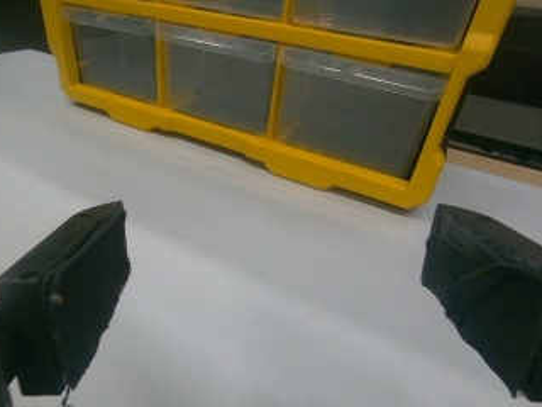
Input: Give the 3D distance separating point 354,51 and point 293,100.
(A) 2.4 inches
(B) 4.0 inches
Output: (A) 2.4 inches
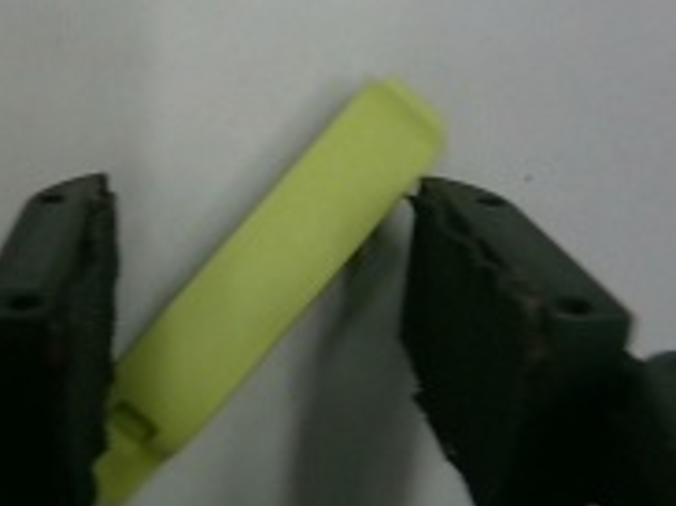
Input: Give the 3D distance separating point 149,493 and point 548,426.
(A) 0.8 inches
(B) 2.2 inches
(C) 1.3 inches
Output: (B) 2.2 inches
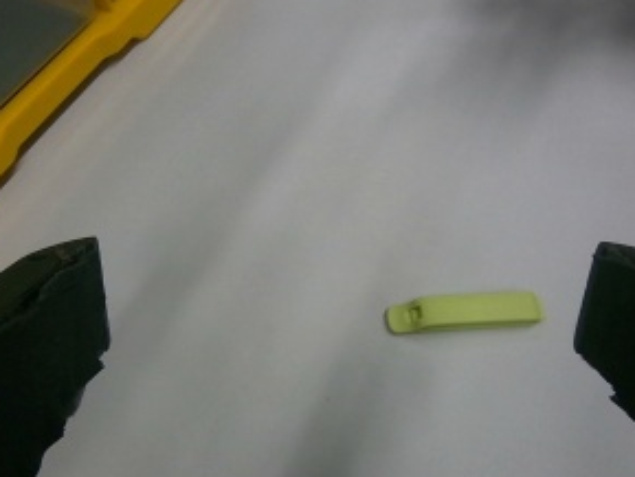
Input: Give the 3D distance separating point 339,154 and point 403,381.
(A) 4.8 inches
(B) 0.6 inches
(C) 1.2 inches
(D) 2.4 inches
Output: (A) 4.8 inches
